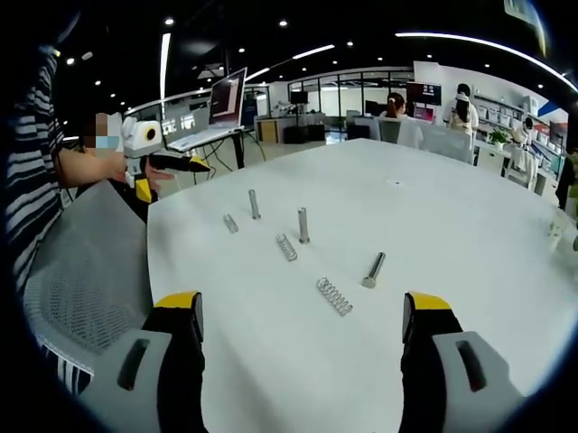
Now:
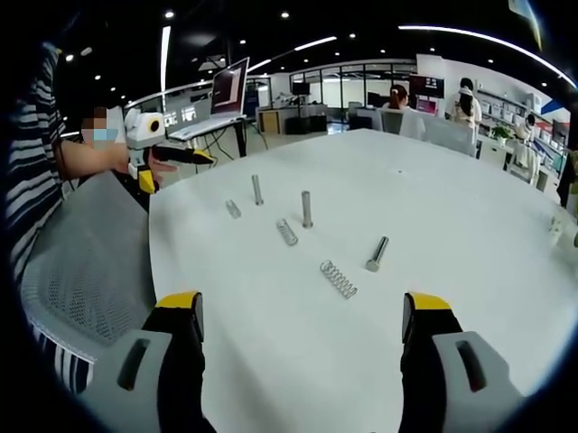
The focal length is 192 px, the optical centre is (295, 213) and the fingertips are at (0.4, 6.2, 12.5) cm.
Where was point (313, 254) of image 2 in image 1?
[311, 271]
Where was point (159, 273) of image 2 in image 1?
[157, 285]
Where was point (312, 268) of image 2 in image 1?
[309, 285]
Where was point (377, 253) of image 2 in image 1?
[373, 270]
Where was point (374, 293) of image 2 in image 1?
[370, 309]
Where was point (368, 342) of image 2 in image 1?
[363, 357]
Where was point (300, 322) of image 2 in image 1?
[297, 338]
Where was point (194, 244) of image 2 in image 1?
[192, 257]
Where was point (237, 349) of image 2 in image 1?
[238, 355]
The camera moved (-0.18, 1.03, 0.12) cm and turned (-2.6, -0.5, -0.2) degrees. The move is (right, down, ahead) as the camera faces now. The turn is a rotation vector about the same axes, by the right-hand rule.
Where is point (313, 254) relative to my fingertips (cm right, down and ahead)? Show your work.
Same point in image 1: (311, 271)
Lens distortion: small
Corrected for the turn = (311, 271) rotated by (2.6, 0.5, 0.2) degrees = (312, 262)
Shift in y = 262 - 254 = 8 px, too small to triangulate
Depth by eye ≈ 24.3 cm
Right of the camera = (x - centre x) * depth / focal length = (313 - 295) * 24.3 / 192 = 2.3 cm
Down from the camera = (y - centre y) * depth / focal length = (254 - 213) * 24.3 / 192 = 5.2 cm
From the fingertips = (right, down, depth) - fingertips = (2.3, 5.2, 24.3) - (0.4, 6.2, 12.5) = (1.9, -1.0, 11.8) cm
Would the fingertips close on that exact spot? no
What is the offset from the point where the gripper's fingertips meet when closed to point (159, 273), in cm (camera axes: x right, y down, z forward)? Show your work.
Same point in image 1: (157, 285)
Lens distortion: too large to triangulate
Depth by eye ≈ 22.4 cm
Right of the camera ≈ -20.5 cm
Down from the camera ≈ 9.1 cm
From the fingertips = (right, down, depth) - fingertips = (-20.5, 9.1, 22.4) - (0.4, 6.2, 12.5) = (-20.9, 2.9, 9.9) cm
Would the fingertips close on that exact spot? no
